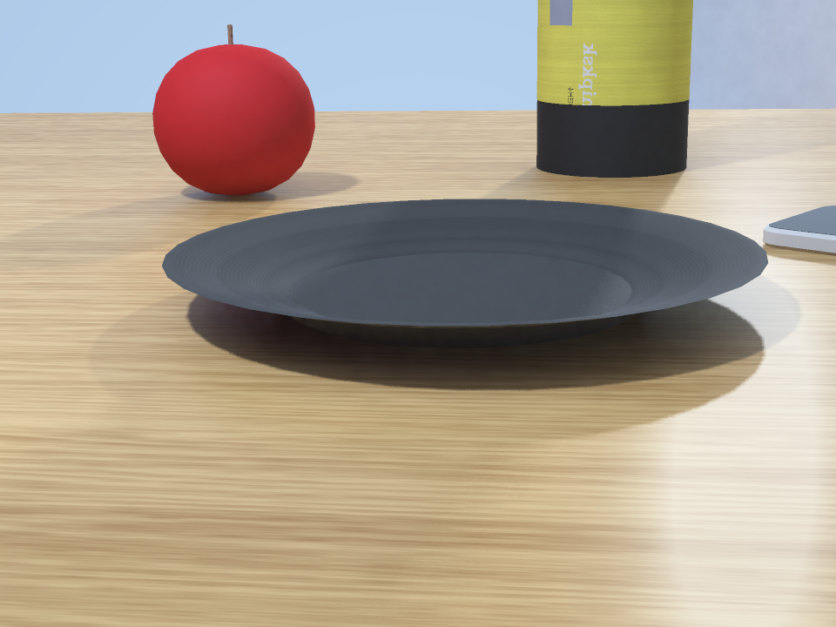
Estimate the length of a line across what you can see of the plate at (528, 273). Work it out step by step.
Physical span ~ 18.7 cm
Edge pixels: (165, 273), (760, 273)
Span in the image = 760 - 165 = 595 px
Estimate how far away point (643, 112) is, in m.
0.685
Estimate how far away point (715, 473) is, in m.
0.274
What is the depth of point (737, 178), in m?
0.684
